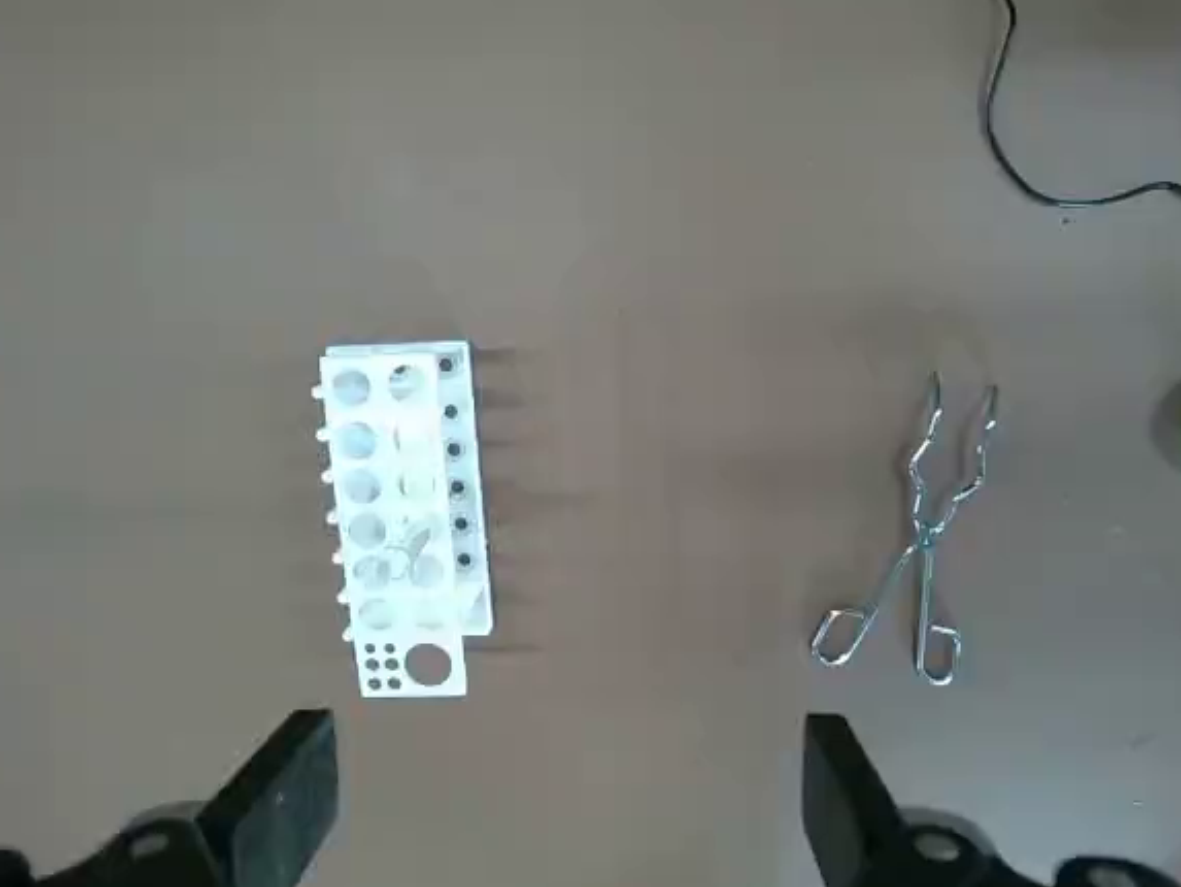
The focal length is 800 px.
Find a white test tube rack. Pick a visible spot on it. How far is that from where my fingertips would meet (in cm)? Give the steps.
Where the fingertips would meet: pixel (575, 724), depth ≈ 15.6 cm
White test tube rack: pixel (407, 516), depth ≈ 49.4 cm
Ahead = object depth - fingertip depth = 49.4 - 15.6 = 33.8 cm
Right of the fingertips ≈ -12.2 cm
Down from the fingertips ≈ -1.9 cm
Distance = √(ahead² + right² + down²) = √(33.8² + (-12.2)² + (-1.9)²) = 36.0 cm
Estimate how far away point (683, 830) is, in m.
0.65
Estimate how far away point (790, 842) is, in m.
0.65
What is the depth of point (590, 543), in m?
0.59
